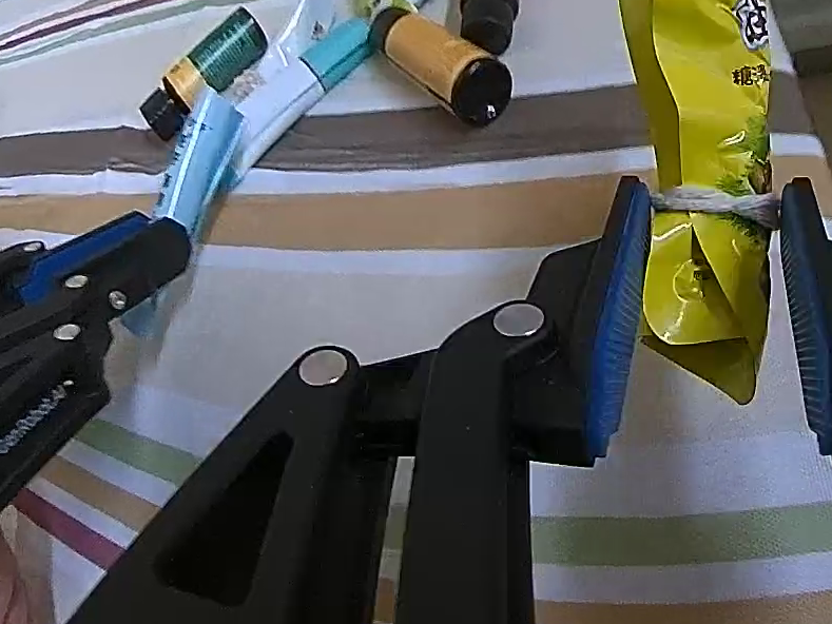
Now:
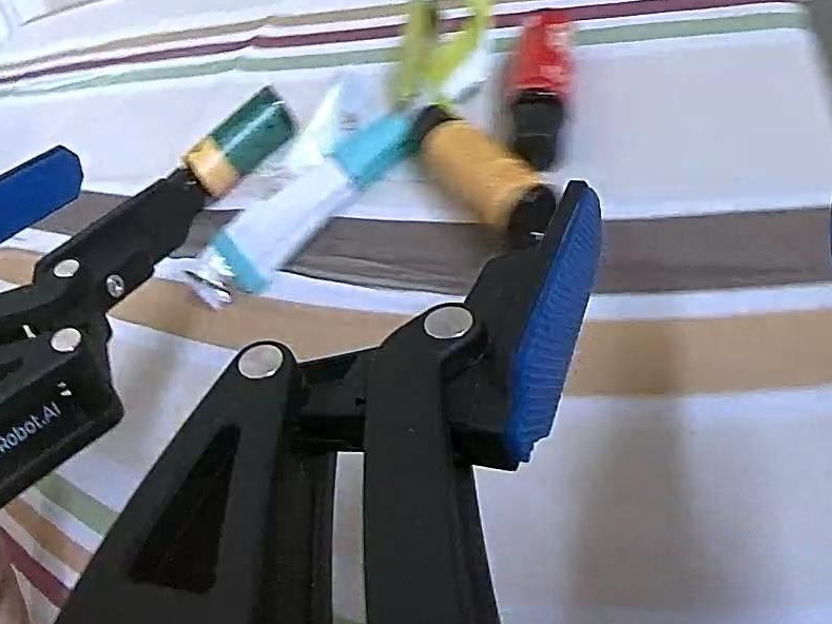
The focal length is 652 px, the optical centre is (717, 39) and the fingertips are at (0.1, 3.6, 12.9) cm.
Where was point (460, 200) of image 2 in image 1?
[418, 87]
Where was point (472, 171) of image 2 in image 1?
[427, 56]
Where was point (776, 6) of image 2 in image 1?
out of view
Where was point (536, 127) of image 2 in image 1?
[486, 13]
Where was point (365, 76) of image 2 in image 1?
out of view
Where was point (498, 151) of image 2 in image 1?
[450, 36]
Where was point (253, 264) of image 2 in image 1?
[228, 165]
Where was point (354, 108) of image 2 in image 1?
[321, 19]
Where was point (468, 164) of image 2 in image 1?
[423, 51]
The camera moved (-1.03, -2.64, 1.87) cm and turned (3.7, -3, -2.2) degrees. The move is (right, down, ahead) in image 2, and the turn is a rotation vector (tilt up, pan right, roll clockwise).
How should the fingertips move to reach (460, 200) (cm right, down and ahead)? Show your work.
Same point in image 1: (418, 87)
Lens distortion: too large to triangulate
Depth: about 20.4 cm
Right of the camera: about -8.7 cm
Down from the camera: about 5.5 cm
From the fingertips = (right, down, depth) - fingertips = (-8.7, 5.5, 20.4) - (0.1, 3.6, 12.9) = (-8.8, 1.9, 7.5) cm
Between the fingers? no
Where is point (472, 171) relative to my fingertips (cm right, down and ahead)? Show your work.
Same point in image 1: (427, 56)
Lens distortion: too large to triangulate
Depth: about 18.7 cm
Right of the camera: about -7.5 cm
Down from the camera: about 4.1 cm
From the fingertips = (right, down, depth) - fingertips = (-7.5, 4.1, 18.7) - (0.1, 3.6, 12.9) = (-7.6, 0.5, 5.8) cm
Between the fingers? no
